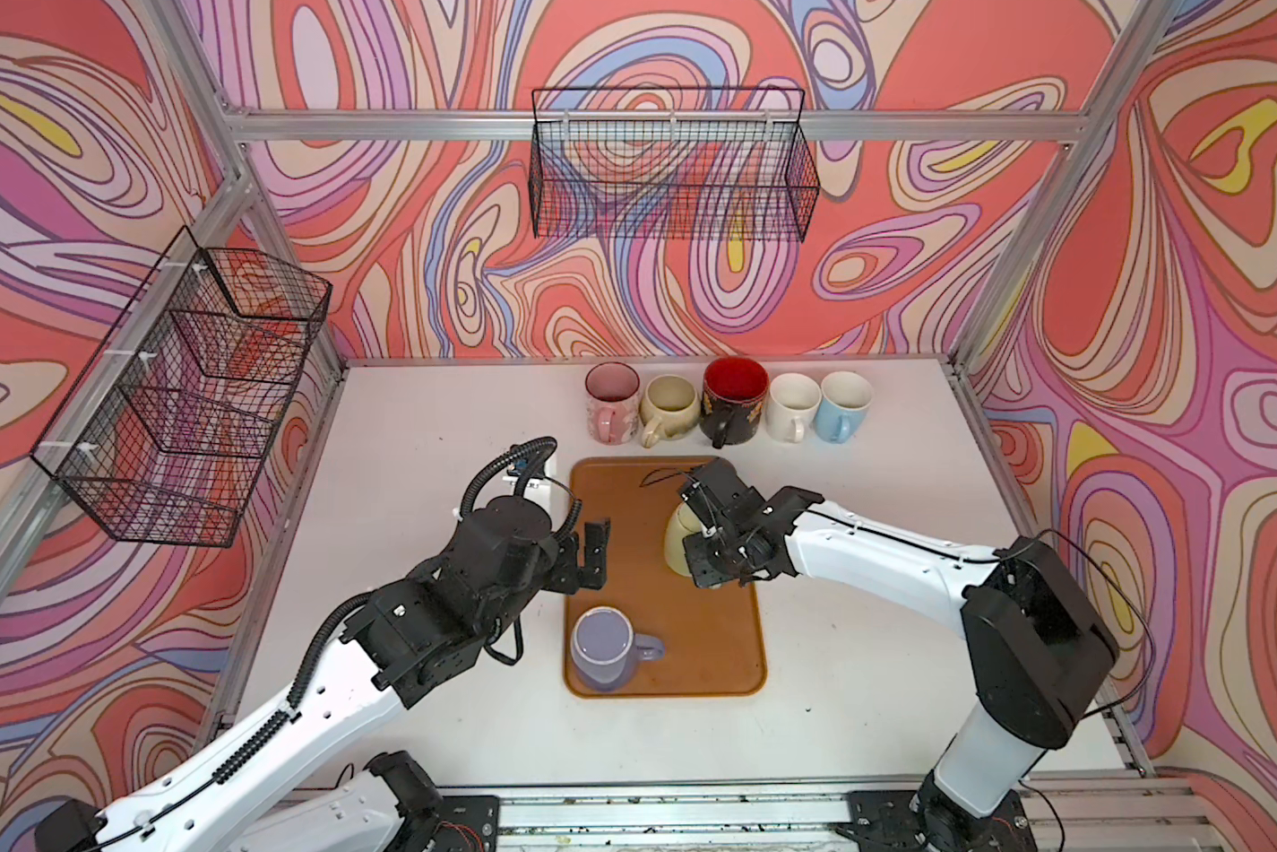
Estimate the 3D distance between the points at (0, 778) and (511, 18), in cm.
96.5
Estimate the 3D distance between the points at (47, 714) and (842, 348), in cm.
123.7
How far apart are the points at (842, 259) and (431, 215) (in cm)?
68.4
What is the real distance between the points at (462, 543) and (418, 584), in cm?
5.4
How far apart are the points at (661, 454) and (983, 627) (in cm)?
65.0
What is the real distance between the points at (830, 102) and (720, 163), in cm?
16.9
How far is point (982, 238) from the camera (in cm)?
108.3
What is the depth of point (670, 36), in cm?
85.6
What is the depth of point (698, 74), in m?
0.894
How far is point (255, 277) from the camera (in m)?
0.968
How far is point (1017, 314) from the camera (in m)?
1.108
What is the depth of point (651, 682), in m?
0.860
